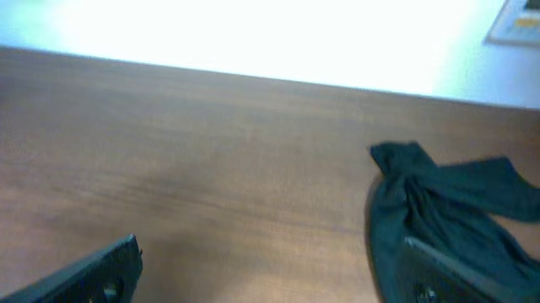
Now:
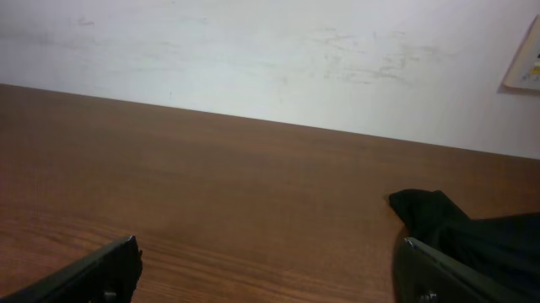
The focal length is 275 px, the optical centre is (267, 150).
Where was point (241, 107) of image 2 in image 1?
[239, 64]
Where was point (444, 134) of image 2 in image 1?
[429, 85]
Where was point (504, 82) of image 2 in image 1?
[489, 35]
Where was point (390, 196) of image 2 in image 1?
[371, 147]
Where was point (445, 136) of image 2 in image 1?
[430, 88]
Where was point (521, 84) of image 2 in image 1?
[504, 36]
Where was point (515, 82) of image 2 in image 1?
[500, 34]
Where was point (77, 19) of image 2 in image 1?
out of view
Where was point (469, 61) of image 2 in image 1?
[457, 14]
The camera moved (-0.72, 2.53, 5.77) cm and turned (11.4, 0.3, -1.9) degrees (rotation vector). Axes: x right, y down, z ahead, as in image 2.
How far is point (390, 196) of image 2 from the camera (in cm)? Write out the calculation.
Same point in image 1: (371, 147)
Lens distortion: small
Without the rotation = (371, 147) rotated by (-11.4, -0.3, 1.9) degrees = (370, 206)
Parallax in x = 370 - 390 = -20 px
Pixels from centre = 370 - 267 = 103 px
Depth = (focal length * move right - pixels from centre * move ahead) / parallax = (275 * (-0.72) - 103 * 5.77) / (-20) = (-198 - 594.31) / (-20) = -792.31 / (-20) = 39.6 cm
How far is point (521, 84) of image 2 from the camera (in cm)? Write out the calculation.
Same point in image 1: (504, 36)
Lens distortion: small
Without the rotation = (504, 36) rotated by (-11.4, -0.3, 1.9) degrees = (491, 104)
Parallax in x = 491 - 521 = -30 px
Pixels from centre = 491 - 267 = 224 px
Depth = (focal length * move right - pixels from centre * move ahead) / parallax = (275 * (-0.72) - 224 * 5.77) / (-30) = (-198 - 1292.48) / (-30) = -1490.48 / (-30) = 49.7 cm
